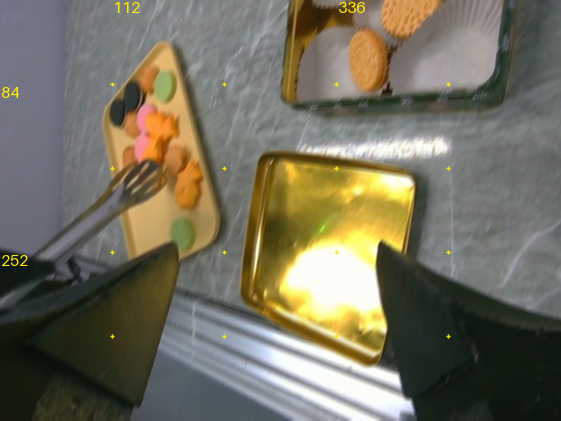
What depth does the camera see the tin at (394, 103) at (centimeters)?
25

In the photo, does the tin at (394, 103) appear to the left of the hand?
nope

